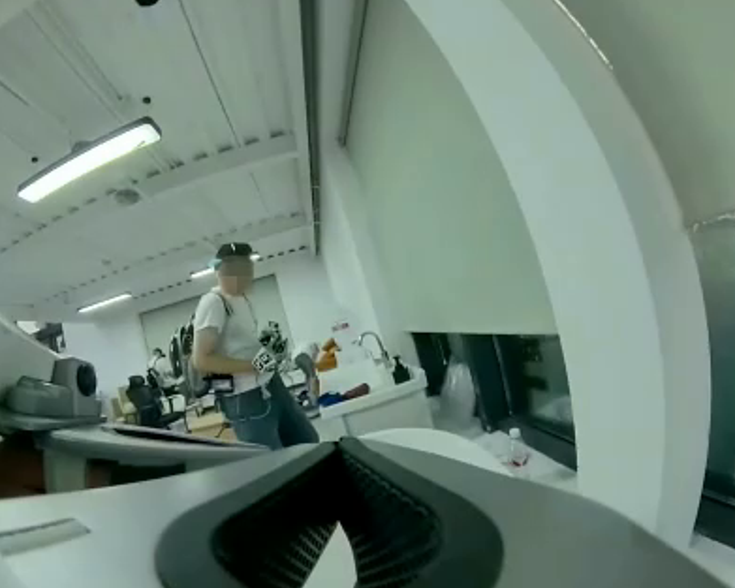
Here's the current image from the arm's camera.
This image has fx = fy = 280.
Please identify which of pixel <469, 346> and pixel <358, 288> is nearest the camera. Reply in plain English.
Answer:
Comparing pixel <469, 346> with pixel <358, 288>, the nearer to the camera is pixel <469, 346>.
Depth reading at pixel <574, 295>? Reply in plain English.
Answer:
From the viewpoint of this photo, pixel <574, 295> is 45cm away.
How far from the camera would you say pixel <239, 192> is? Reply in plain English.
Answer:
The range from the camera to pixel <239, 192> is 318cm.
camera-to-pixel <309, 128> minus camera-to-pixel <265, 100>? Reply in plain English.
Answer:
How much farther pixel <309, 128> is than pixel <265, 100> from the camera: 37cm.
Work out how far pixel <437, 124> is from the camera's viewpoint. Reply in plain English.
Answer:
Pixel <437, 124> lies at roughly 95cm from the camera.
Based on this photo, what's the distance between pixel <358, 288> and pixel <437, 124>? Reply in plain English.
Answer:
Taking depth into account, pixel <358, 288> and pixel <437, 124> are 165cm apart.
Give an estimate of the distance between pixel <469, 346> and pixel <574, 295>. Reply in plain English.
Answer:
A straight line from pixel <469, 346> to pixel <574, 295> would be 92cm long.
